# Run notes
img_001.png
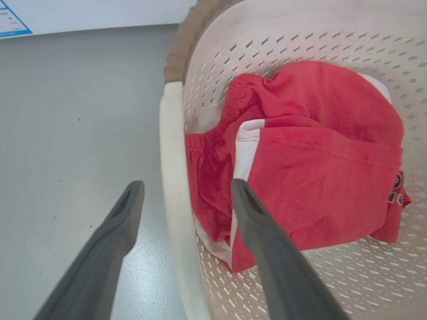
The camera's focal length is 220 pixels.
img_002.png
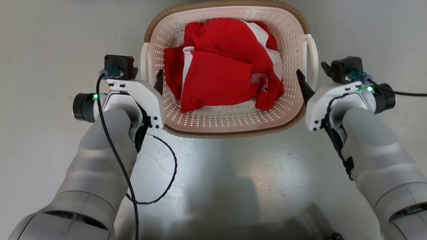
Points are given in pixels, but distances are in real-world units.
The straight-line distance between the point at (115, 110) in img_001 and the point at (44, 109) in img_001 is 70 mm.
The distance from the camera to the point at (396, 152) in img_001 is 197 mm.
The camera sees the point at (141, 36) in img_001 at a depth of 233 mm.
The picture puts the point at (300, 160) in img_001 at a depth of 178 mm.
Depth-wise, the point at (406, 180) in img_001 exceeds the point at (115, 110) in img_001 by 49 mm.
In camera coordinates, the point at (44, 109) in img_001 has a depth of 203 mm.
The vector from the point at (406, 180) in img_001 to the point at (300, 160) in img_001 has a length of 186 mm.
